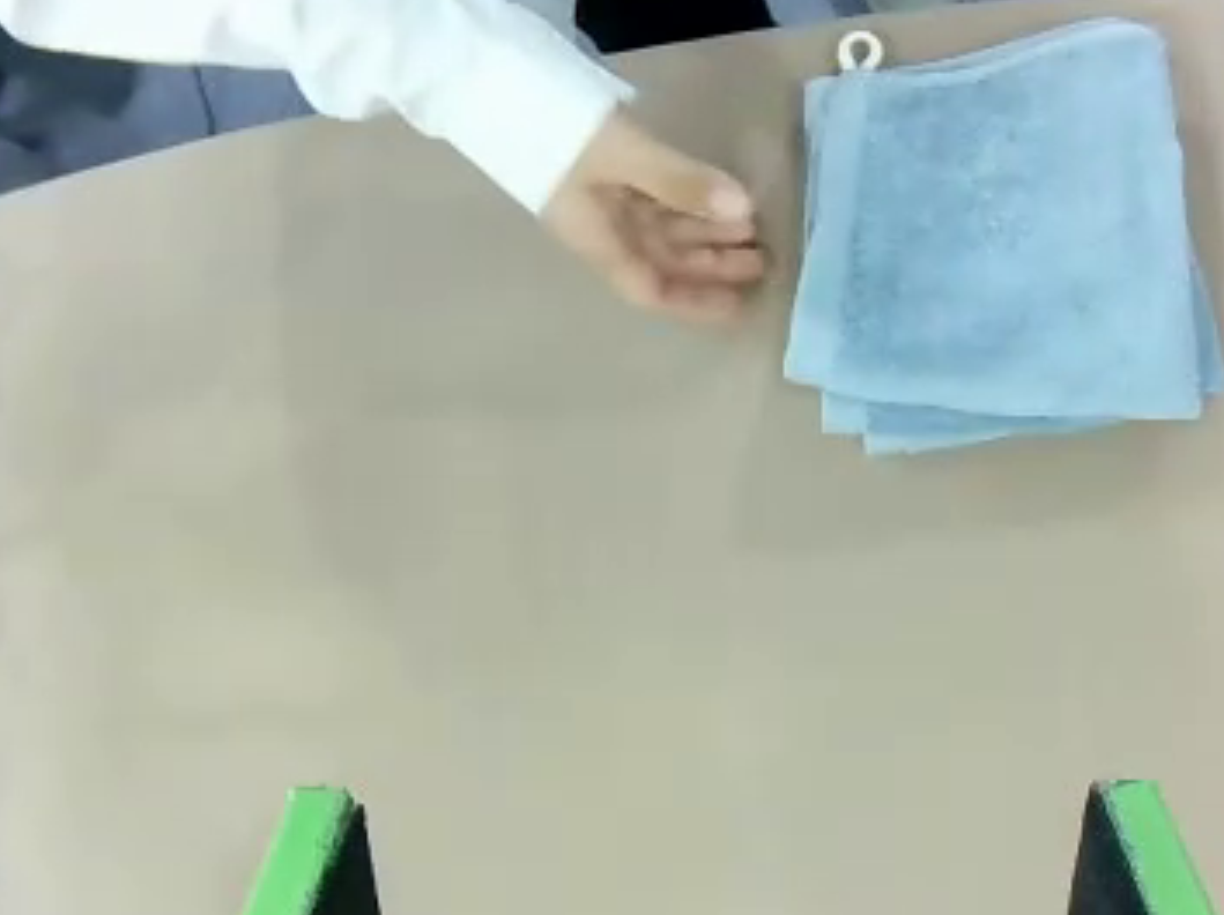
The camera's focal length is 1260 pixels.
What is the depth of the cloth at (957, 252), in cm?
58.8
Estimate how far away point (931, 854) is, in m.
0.579
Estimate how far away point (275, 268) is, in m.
0.738
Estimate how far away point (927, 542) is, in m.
0.588
